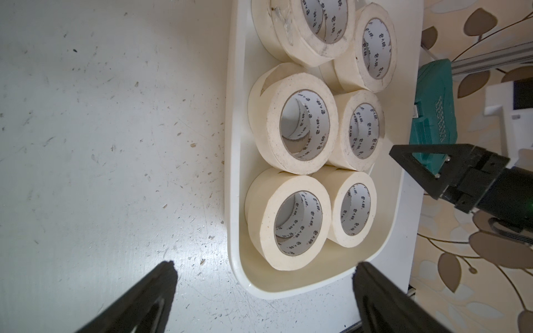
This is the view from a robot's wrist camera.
Input: Relative to the top roll located at [321, 43], does the gripper go toward or away from it when sliding slightly left in the camera's view?
Output: Away from.
Input: Someone who gets it wrong says the top roll located at [321, 43] is on which side of the gripper in the camera view, left or right?
Output: Left.
